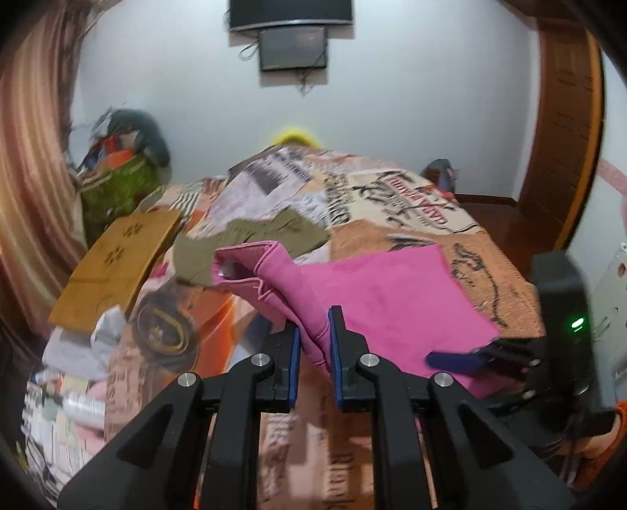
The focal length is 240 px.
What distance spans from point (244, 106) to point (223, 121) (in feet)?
0.54

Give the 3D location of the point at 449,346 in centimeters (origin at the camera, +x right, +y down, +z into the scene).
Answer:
(13.7, 9.5, 20.4)

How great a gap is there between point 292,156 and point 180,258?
0.50 meters

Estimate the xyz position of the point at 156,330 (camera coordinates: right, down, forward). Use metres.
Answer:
(-0.243, 0.118, 0.297)

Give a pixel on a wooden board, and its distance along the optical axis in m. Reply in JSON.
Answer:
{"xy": [118, 259], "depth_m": 0.520}

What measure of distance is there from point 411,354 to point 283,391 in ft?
0.58

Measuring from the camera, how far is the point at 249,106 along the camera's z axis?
1.28 m

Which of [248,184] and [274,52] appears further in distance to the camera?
[274,52]

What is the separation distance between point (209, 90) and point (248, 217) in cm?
119.9

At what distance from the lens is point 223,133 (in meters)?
1.36

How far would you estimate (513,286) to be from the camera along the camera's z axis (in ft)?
1.09

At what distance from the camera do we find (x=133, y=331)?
11.28 inches

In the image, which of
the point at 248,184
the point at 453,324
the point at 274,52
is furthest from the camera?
the point at 274,52

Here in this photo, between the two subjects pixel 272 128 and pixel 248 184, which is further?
pixel 272 128

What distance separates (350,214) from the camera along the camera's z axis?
483 millimetres

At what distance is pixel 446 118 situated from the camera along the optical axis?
1371 millimetres

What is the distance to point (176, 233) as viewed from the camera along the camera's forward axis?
0.70 meters

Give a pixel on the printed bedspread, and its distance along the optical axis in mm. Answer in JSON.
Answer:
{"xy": [412, 204], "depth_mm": 579}

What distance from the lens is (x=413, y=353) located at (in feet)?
0.67
